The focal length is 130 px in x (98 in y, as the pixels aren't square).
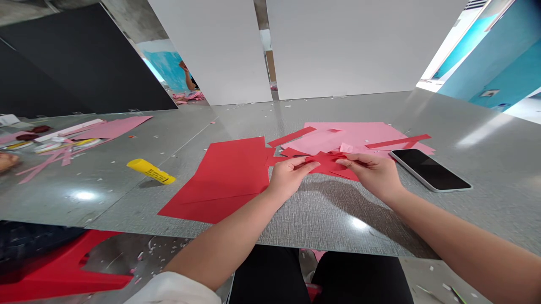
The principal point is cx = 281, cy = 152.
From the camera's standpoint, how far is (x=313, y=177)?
1.086ft

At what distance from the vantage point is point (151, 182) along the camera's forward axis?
1.253ft

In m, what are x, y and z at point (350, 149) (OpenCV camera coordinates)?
(0.209, -0.013, 0.399)

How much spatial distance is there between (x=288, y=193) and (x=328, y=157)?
0.109 meters

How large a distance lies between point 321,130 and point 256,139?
0.831 ft

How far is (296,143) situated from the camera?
0.451 m

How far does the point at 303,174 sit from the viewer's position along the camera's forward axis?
8.90 inches

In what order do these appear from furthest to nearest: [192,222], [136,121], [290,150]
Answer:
[136,121] > [290,150] > [192,222]

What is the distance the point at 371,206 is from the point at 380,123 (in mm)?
426

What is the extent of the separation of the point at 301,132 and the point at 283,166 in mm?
327

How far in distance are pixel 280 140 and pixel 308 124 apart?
16.9 centimetres

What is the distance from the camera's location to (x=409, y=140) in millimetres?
418

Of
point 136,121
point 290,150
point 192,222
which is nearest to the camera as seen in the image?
point 192,222

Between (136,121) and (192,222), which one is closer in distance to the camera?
(192,222)

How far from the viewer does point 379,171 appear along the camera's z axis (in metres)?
0.198

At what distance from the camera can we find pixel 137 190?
0.361 m

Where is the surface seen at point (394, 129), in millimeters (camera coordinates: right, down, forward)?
(399, -108, 464)

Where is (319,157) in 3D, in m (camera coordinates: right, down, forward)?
(0.068, 0.011, 0.236)

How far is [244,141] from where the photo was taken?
0.503 metres

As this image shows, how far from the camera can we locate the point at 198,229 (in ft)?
0.845

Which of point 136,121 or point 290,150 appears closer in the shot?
point 290,150

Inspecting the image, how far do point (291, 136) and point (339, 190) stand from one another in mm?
295
